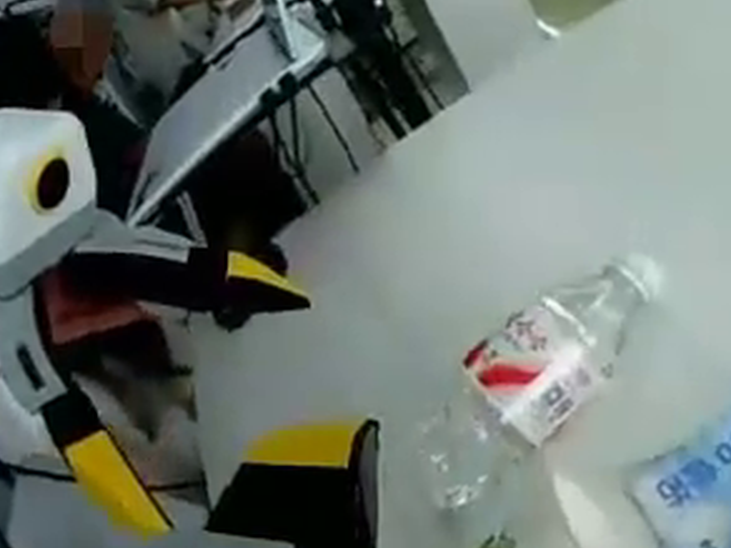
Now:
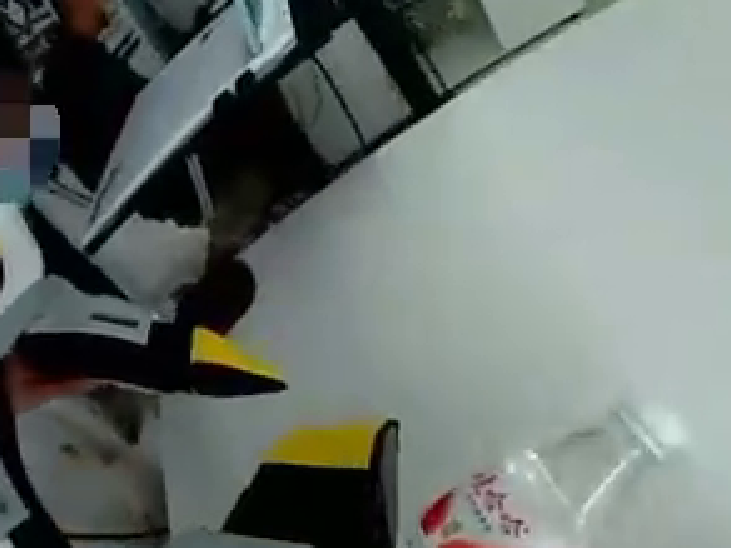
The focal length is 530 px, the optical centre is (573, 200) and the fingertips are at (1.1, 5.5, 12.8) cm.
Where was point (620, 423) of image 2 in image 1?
[617, 272]
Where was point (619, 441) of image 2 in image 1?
[619, 284]
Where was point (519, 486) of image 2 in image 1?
[543, 317]
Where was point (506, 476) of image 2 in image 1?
[533, 312]
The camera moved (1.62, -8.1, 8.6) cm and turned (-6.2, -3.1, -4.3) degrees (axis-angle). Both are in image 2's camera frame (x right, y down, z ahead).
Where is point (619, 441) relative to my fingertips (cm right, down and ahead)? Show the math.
Same point in image 1: (619, 284)
Lens distortion: too large to triangulate
Depth by eye ~ 19.5 cm
Right of the camera ~ 1.9 cm
Down from the camera ~ 9.6 cm
From the fingertips = (right, down, depth) - fingertips = (1.9, 9.6, 19.5) - (1.1, 5.5, 12.8) = (0.8, 4.1, 6.7) cm
Is that point where the fingertips would close? no
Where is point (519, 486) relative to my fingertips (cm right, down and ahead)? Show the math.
Same point in image 1: (543, 317)
Lens distortion: too large to triangulate
Depth by eye ~ 18.2 cm
Right of the camera ~ -2.1 cm
Down from the camera ~ 11.0 cm
From the fingertips = (right, down, depth) - fingertips = (-2.1, 11.0, 18.2) - (1.1, 5.5, 12.8) = (-3.2, 5.5, 5.4) cm
Is that point where the fingertips would close? no
